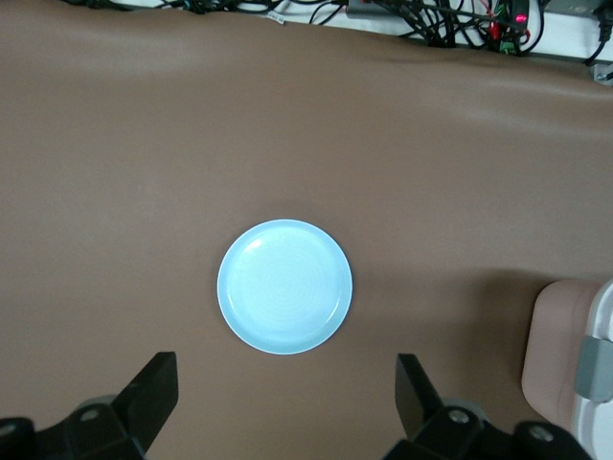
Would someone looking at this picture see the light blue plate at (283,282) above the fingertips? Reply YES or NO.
YES
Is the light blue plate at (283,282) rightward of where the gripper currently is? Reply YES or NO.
NO
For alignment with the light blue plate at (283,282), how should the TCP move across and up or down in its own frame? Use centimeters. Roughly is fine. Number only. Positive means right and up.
-3, -4
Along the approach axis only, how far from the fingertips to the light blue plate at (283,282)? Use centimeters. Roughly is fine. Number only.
36
